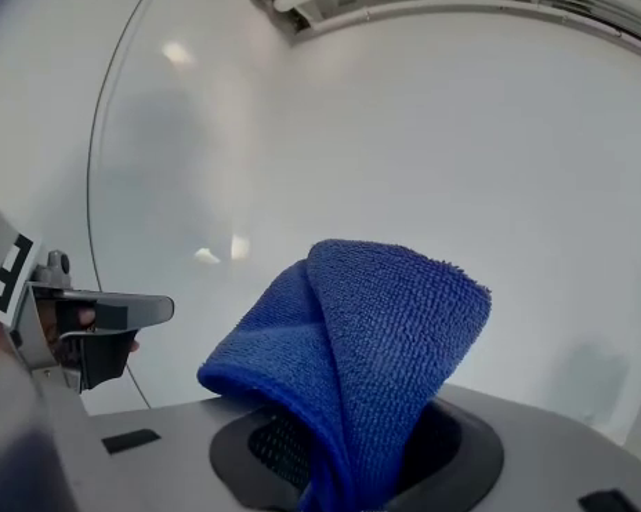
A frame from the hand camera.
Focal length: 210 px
camera to the surface at (303, 142) distance pls
98.2 cm.

Tell me the distance from the camera to the surface at (323, 164).
92.6 cm.

Which one is less deep in the scene, the surface at (446, 186) or the surface at (318, 145)?
The surface at (446, 186).

the depth at the surface at (216, 115)?
74.4 cm.

